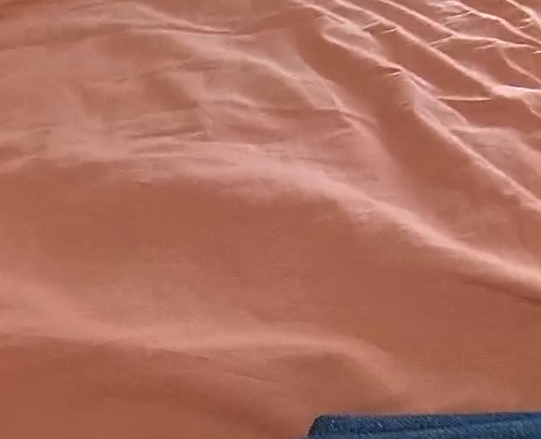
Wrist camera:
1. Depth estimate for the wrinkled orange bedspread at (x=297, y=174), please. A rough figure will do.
The depth of the wrinkled orange bedspread at (x=297, y=174) is 12 inches.
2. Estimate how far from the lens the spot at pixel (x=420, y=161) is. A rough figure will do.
The distance from the camera to the spot at pixel (x=420, y=161) comes out to 12 inches.
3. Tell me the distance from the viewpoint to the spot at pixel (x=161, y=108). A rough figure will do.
From the viewpoint of this photo, the spot at pixel (x=161, y=108) is 15 inches away.
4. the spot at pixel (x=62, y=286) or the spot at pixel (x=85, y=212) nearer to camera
From the camera's viewpoint, the closer of the spot at pixel (x=62, y=286) and the spot at pixel (x=85, y=212) is the spot at pixel (x=62, y=286).
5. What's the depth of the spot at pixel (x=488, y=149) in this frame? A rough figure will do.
The spot at pixel (x=488, y=149) appears at a camera distance of 13 inches.
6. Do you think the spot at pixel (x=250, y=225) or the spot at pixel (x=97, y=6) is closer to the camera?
Of the two, the spot at pixel (x=250, y=225) and the spot at pixel (x=97, y=6), the one nearest the camera is the spot at pixel (x=250, y=225).
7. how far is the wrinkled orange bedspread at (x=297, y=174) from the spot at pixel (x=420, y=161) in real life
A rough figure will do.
From the spot at pixel (x=420, y=161) to the wrinkled orange bedspread at (x=297, y=174) it is 3 inches.
